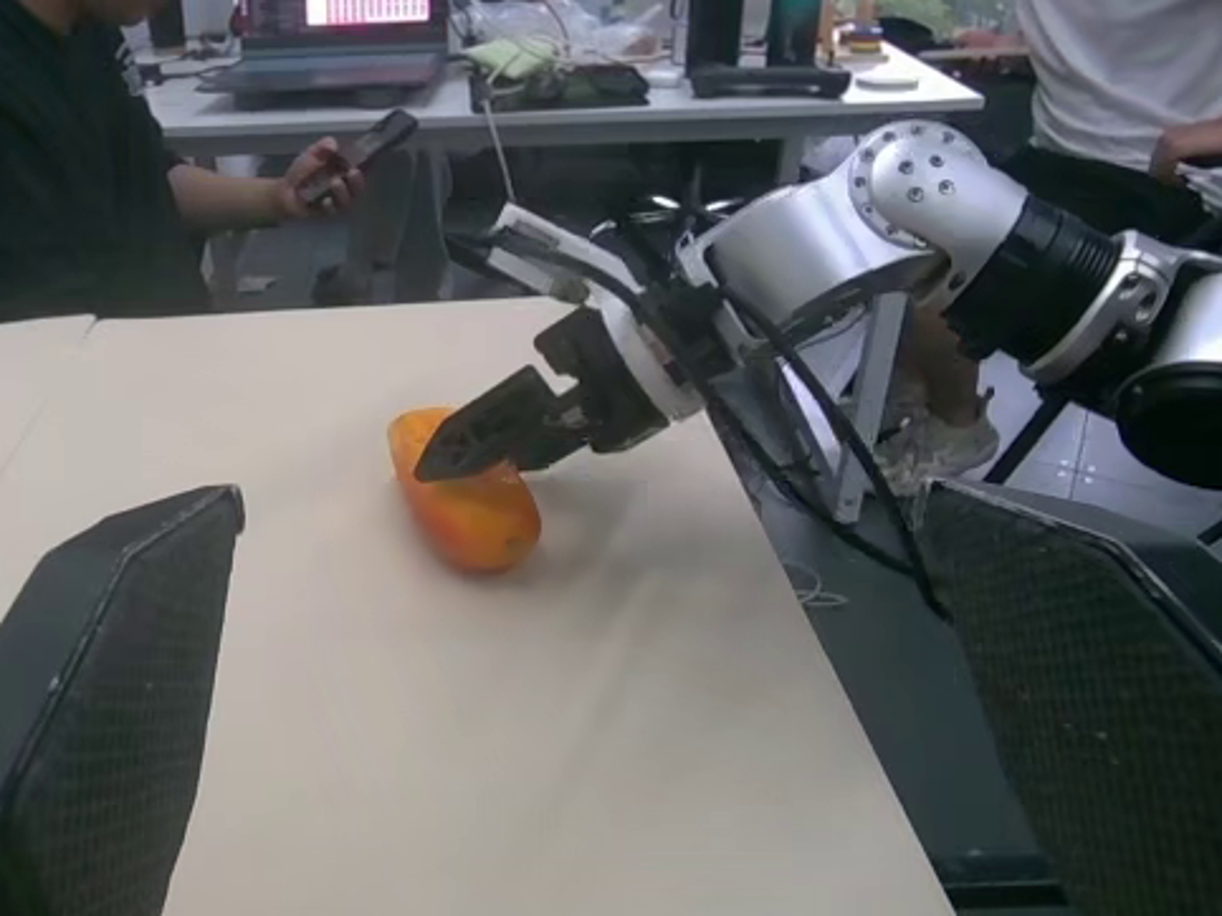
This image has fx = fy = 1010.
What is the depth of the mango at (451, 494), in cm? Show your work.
True size ≈ 5.3 cm
Edges: (410, 515), (509, 466)
Size in the image = √((509 − 410)² + (515 − 466)²) = 110 px
Distance = focal length × true size ÷ size in the image = 1010 × 5.3 ÷ 110 = 48.7 cm
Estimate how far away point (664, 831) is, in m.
0.348
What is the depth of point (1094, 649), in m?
0.076
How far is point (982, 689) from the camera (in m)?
0.092
